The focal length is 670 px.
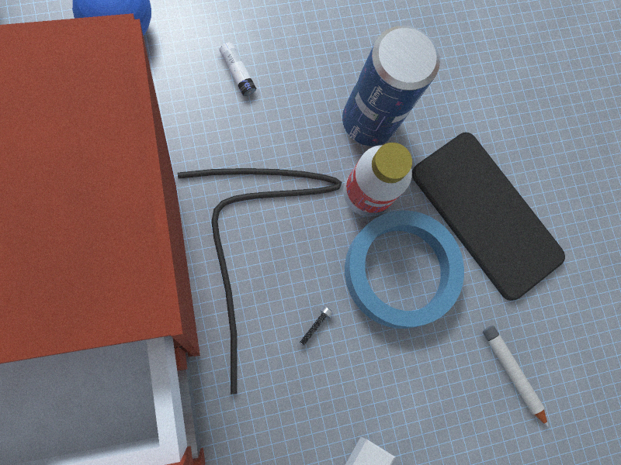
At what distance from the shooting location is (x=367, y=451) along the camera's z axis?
54.1 cm

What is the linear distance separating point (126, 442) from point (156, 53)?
38.3 cm

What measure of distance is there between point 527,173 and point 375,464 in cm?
30.9

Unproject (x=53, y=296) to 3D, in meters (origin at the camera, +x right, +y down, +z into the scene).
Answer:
(-0.110, 0.027, 0.286)

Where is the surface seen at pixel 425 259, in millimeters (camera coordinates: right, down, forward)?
(106, 25, 611)

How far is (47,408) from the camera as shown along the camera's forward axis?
36.0cm

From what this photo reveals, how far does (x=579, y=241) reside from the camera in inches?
25.02

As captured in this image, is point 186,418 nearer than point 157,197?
No

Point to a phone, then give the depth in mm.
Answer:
(488, 216), 620 mm

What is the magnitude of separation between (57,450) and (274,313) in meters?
0.25

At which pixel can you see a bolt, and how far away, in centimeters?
[317,324], 57.7 centimeters

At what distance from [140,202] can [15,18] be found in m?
0.41

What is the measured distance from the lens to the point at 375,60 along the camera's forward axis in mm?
501

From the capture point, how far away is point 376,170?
527 mm

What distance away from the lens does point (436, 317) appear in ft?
1.89

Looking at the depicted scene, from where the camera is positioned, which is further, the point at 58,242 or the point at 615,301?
the point at 615,301

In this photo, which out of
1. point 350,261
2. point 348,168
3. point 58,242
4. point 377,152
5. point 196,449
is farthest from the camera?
point 348,168

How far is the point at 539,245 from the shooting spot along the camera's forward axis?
2.035 feet

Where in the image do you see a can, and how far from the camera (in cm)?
[390, 84], 50.1 cm

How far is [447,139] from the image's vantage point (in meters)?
0.64
